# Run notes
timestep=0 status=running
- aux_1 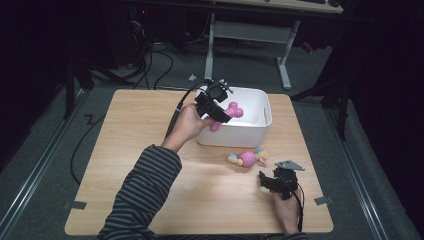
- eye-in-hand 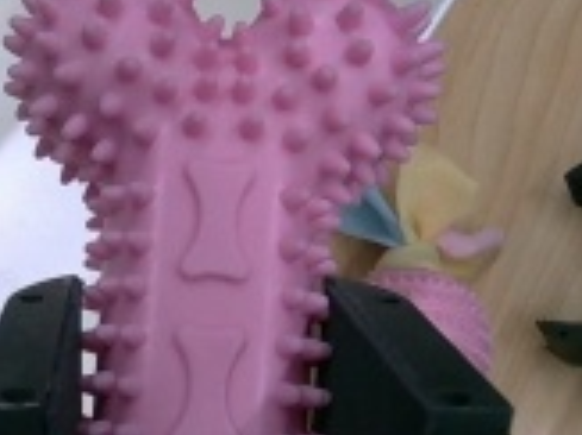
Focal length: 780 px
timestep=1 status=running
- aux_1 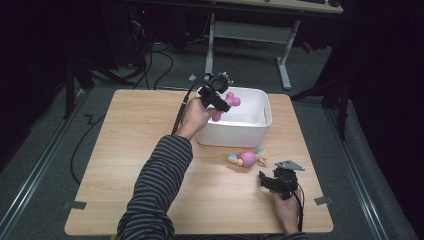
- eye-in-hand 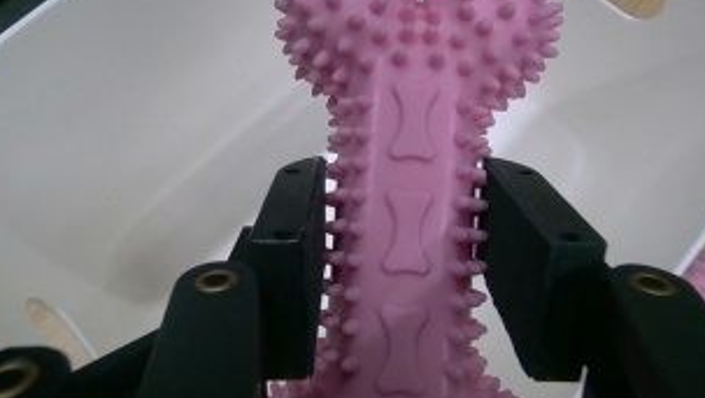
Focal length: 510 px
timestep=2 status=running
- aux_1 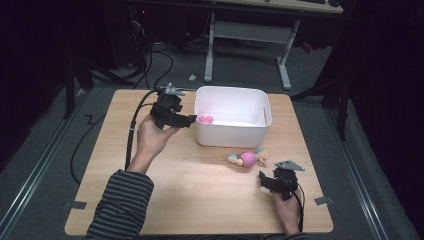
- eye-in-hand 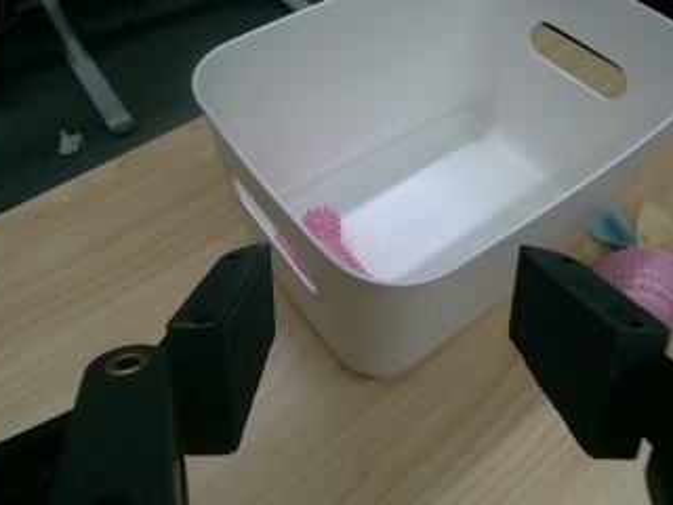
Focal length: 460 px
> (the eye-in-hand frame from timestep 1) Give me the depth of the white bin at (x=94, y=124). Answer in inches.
7.8 inches
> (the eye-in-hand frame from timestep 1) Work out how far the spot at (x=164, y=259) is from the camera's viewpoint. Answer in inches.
10.5 inches
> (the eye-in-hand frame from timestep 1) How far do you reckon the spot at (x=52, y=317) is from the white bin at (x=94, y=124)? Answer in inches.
2.9 inches
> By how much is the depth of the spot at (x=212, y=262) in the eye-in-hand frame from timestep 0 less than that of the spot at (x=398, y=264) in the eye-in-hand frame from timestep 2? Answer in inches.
9.9 inches
